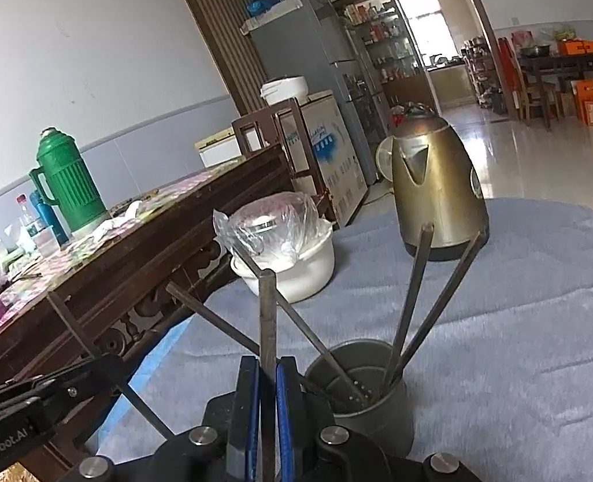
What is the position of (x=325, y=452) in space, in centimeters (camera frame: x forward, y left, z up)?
(7.1, -0.7, -4.8)

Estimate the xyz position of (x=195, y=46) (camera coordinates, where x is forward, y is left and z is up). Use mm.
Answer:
(2230, 694, 1430)

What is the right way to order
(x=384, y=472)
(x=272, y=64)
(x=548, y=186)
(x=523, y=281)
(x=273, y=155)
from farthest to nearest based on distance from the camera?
(x=272, y=64) → (x=548, y=186) → (x=273, y=155) → (x=523, y=281) → (x=384, y=472)

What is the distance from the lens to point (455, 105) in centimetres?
428.2

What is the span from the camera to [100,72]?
1.569 m

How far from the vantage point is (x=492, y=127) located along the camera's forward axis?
347.0 centimetres

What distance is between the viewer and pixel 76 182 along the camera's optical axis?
82.2cm

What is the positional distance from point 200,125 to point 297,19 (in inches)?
50.86

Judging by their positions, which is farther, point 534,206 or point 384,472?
point 534,206

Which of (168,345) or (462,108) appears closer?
(168,345)

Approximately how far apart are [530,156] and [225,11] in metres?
2.778

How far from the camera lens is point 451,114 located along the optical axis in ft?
13.992

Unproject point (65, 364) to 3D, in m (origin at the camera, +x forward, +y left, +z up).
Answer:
(0.452, 0.365, -0.192)

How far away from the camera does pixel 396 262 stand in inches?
22.63

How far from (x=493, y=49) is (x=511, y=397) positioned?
448.5cm

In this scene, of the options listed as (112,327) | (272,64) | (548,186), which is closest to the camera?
(112,327)

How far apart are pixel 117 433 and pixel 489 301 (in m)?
0.531

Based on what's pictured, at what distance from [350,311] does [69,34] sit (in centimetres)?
199.4

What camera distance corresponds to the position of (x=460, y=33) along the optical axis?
3637 mm

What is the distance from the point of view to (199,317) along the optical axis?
0.629 meters

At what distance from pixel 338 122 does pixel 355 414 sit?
256.2cm

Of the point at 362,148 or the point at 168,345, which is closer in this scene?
the point at 168,345

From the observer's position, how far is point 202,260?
73.9cm
